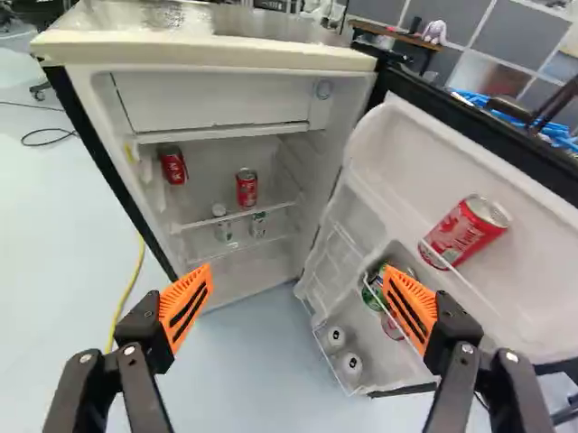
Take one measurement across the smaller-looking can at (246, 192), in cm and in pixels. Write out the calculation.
Real size ≈ 11.1 cm
Edges: (246, 168), (246, 207)
Apparent size = 207 - 168 = 39 px
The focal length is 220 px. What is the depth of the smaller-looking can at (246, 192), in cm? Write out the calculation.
Distance = focal length × real size / apparent size = 220 × 11.1 / 39 = 62.6 cm
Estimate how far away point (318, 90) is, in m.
0.439
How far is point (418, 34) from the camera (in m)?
2.419
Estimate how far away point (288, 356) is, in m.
0.757
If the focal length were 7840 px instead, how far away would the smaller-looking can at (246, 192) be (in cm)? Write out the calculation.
Distance = focal length × real size / apparent size = 7840 × 11.1 / 39 = 2231.4 cm
